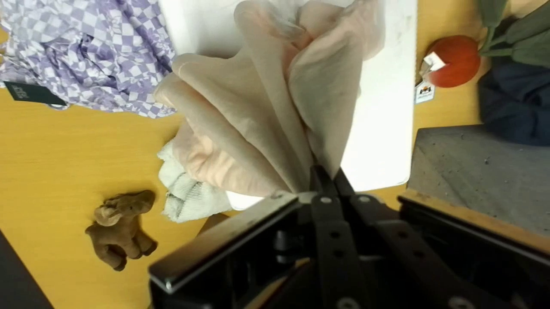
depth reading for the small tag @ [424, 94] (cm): 55
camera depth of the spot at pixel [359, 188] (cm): 47
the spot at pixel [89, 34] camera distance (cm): 44
